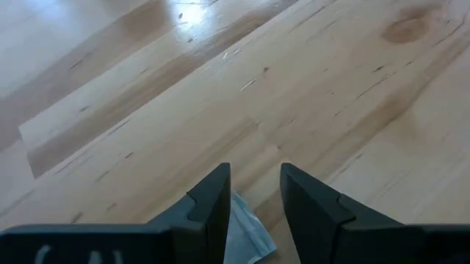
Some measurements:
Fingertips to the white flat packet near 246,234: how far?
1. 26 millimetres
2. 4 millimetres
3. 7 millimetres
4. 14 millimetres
1
